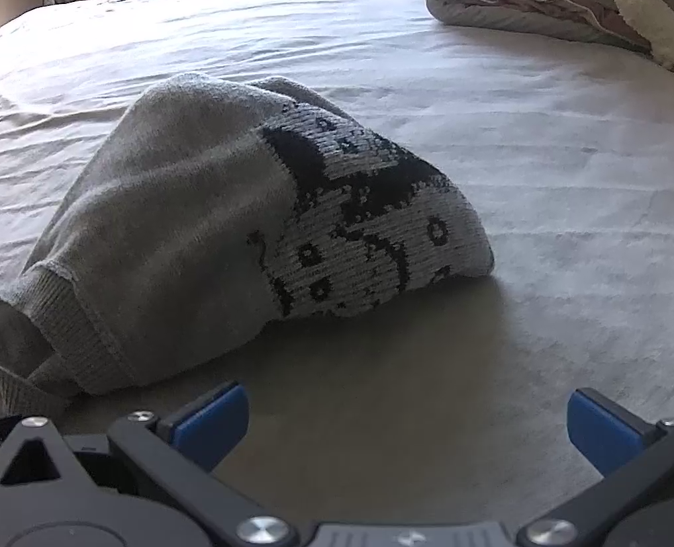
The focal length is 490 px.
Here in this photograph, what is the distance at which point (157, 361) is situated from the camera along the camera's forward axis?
194 mm

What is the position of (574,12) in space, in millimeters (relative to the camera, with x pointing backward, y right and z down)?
(-593, 339, -392)

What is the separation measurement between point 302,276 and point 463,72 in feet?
1.272

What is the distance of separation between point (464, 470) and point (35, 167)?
0.440 meters

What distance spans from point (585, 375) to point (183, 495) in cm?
18.2

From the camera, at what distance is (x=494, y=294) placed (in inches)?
9.19

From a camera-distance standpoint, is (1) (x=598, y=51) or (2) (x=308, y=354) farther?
(1) (x=598, y=51)

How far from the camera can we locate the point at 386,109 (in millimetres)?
414

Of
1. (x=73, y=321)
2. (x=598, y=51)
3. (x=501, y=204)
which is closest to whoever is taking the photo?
(x=73, y=321)

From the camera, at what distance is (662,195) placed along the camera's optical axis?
0.298 metres

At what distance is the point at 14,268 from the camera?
0.917 ft

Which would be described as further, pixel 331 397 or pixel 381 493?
pixel 331 397

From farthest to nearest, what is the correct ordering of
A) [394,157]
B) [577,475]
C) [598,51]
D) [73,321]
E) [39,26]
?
1. [39,26]
2. [598,51]
3. [394,157]
4. [73,321]
5. [577,475]

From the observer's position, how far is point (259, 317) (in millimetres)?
194

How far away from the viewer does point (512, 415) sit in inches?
7.16

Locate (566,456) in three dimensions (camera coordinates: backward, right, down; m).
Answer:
(-0.165, 0.086, 0.071)

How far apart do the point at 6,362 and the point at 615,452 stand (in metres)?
0.236

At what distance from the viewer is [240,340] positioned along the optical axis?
0.656 ft

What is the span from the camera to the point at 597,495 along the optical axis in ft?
0.192

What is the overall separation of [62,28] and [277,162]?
4.052 ft

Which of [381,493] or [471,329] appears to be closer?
[381,493]

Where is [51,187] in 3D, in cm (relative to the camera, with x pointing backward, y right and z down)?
(-35.7, -24.0, -6.9)

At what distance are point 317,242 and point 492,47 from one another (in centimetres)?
49.2
